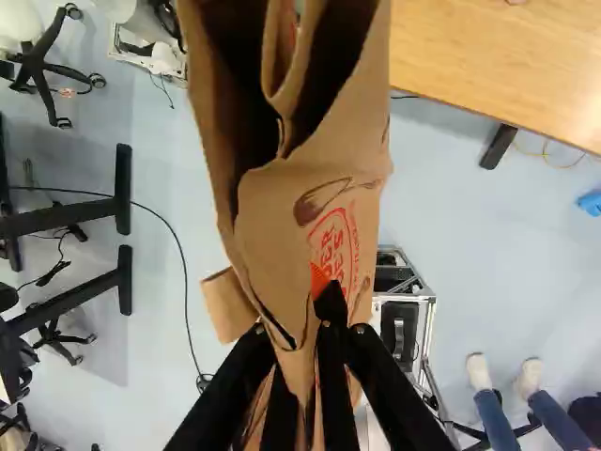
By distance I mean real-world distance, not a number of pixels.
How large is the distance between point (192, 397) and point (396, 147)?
2.424m

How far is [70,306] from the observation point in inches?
48.98

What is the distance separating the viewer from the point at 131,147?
1.309 meters

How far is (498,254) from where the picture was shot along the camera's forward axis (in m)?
1.178

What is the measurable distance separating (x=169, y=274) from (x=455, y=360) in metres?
1.958

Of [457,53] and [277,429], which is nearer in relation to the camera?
[277,429]

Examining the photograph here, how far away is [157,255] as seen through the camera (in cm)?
150.1

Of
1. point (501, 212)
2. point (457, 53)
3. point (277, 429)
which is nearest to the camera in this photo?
point (277, 429)

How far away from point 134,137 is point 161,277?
90.3 centimetres

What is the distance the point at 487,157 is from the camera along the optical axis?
1034mm

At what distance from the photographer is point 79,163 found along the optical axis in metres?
1.397

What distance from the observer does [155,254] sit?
150.1 cm

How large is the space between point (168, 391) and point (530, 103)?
8.975 ft

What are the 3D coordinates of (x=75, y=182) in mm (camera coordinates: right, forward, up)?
(-1537, 1443, 336)

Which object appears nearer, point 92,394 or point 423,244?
point 423,244

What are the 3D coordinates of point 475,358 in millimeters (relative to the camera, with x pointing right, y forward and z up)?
(1015, 1339, -759)

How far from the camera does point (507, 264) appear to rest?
3.890 feet

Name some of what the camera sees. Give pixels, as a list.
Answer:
- bag (272, 208)
